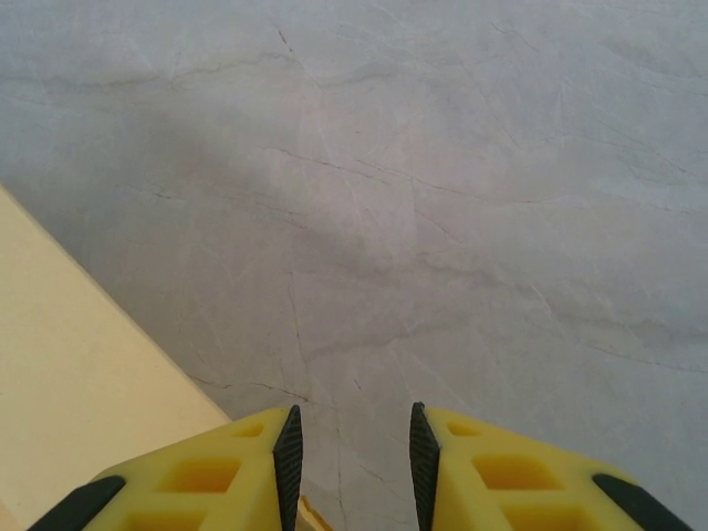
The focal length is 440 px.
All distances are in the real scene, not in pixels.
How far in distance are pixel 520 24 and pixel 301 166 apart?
149 mm

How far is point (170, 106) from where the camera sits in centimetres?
24.0

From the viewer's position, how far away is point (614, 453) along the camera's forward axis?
0.574 feet

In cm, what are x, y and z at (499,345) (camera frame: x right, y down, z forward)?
(6.6, 3.5, 19.1)

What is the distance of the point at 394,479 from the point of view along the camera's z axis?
177mm

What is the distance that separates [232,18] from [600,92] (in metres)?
0.211

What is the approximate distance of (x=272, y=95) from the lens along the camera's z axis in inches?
9.36

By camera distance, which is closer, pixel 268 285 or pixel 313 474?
pixel 313 474

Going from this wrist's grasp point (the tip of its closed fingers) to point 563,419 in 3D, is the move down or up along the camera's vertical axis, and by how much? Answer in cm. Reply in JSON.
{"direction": "down", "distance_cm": 2.9}

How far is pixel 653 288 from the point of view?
0.636 ft

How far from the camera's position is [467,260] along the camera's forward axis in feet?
0.666

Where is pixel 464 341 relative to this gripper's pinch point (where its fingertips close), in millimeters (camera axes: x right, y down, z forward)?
(49, -2, 99)

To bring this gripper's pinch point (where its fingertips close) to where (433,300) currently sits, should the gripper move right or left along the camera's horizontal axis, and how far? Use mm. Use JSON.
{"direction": "right", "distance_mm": 37}

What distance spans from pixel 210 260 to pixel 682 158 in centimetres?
23.6

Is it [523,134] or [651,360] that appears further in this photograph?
[523,134]

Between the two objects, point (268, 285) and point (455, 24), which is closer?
point (268, 285)

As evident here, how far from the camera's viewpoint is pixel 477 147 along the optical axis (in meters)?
0.220

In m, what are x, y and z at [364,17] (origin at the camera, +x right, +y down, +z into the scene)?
(0.009, -0.145, 0.250)

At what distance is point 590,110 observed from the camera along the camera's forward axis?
0.732 feet

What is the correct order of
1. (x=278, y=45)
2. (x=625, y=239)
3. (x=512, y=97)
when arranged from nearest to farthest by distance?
1. (x=625, y=239)
2. (x=512, y=97)
3. (x=278, y=45)

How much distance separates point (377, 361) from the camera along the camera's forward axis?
19.2 cm

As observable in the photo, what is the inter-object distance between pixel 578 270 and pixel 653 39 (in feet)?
0.470

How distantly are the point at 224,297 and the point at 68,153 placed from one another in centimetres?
12.5

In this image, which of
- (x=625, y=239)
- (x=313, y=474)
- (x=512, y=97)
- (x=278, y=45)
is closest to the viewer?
(x=313, y=474)

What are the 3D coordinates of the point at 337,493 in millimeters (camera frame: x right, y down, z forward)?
(-4, 93, 177)

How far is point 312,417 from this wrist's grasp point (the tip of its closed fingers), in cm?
9.9

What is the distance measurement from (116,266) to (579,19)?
0.922ft
